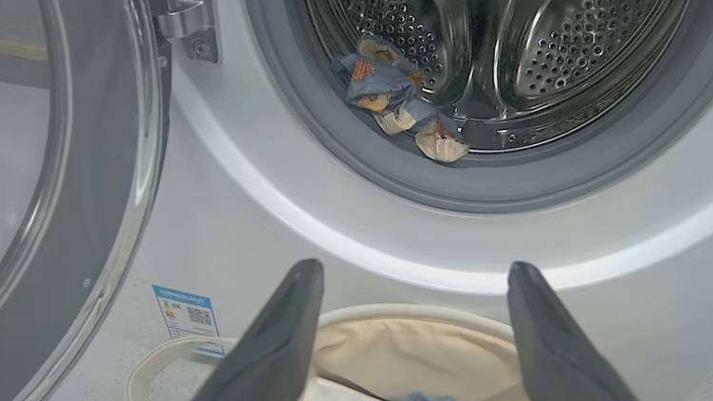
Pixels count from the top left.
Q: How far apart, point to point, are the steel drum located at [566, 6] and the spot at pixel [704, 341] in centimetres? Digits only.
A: 42.8
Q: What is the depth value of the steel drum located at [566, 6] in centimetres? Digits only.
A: 57.2
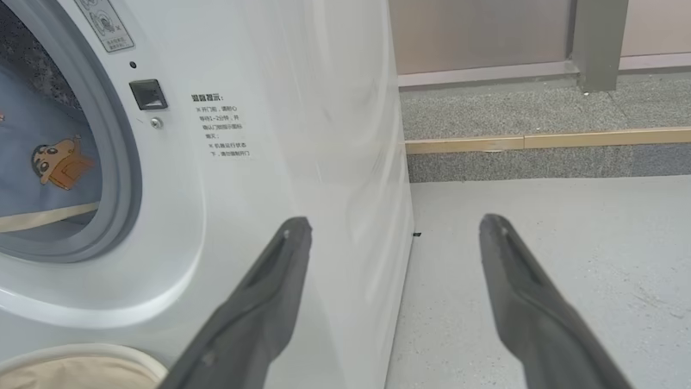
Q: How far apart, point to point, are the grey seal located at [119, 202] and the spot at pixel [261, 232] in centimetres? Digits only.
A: 14.4
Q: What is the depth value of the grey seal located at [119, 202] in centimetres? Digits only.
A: 40.0
